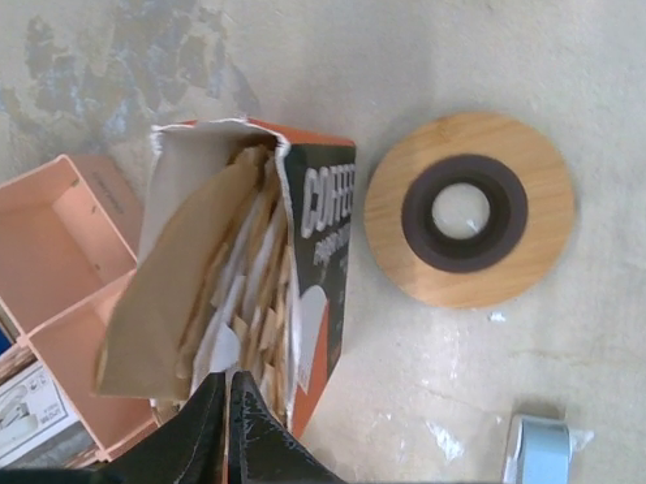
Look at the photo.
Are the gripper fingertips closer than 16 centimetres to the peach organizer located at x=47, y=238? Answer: no
